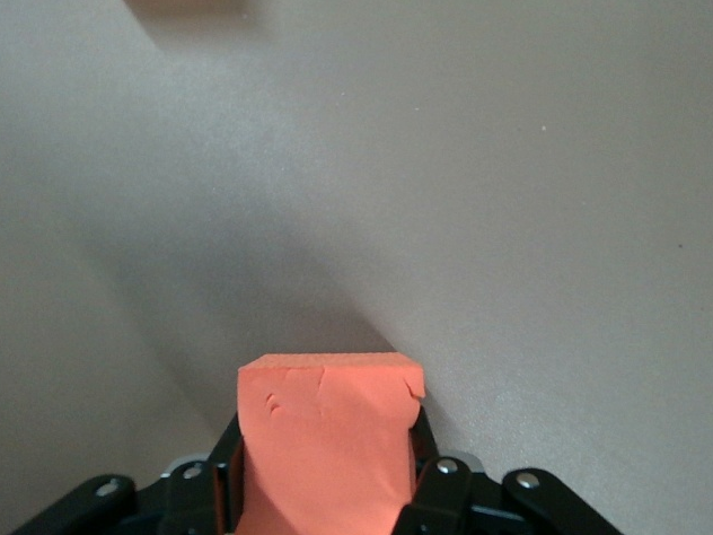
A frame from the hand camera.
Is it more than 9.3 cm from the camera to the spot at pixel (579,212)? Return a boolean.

true

